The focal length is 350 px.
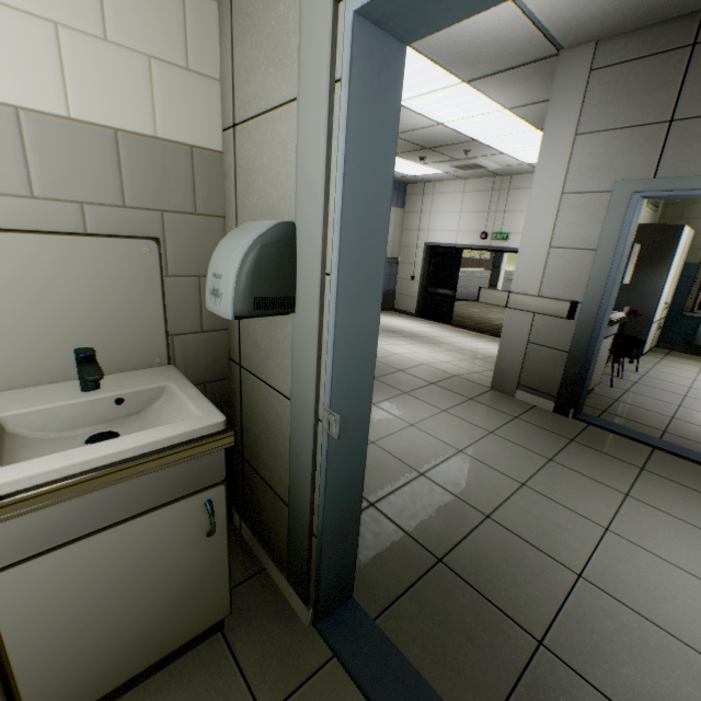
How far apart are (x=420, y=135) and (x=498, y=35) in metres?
2.97

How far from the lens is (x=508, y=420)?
339 centimetres

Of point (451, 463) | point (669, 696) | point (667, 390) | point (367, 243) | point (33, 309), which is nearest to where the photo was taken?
point (367, 243)

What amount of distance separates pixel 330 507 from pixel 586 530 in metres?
1.75

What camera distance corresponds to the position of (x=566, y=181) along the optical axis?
3.27 metres

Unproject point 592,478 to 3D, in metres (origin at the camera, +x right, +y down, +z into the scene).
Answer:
(1.78, 0.94, 2.59)

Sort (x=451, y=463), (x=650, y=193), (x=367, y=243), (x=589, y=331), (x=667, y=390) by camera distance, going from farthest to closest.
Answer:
(x=667, y=390) > (x=589, y=331) > (x=650, y=193) > (x=451, y=463) > (x=367, y=243)

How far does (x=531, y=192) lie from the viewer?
3488mm

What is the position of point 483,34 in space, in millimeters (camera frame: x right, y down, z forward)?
(1129, -2682, 2975)

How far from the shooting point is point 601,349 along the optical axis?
3.89 m

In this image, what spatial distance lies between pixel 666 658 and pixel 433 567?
0.96 metres

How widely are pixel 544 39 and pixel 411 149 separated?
3.94m

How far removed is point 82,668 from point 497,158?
8349 millimetres

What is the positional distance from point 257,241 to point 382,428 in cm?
232

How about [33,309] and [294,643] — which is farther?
[294,643]

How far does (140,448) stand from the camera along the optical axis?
0.94 meters

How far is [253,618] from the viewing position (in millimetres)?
1476

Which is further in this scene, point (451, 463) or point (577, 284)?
point (577, 284)

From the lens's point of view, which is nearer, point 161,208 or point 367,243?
point 367,243

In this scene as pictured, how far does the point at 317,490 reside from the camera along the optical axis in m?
1.28

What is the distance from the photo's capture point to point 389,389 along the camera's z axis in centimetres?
390

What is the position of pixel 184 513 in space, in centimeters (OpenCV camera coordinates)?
(-53, 52, 113)

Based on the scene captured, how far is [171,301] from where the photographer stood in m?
1.47
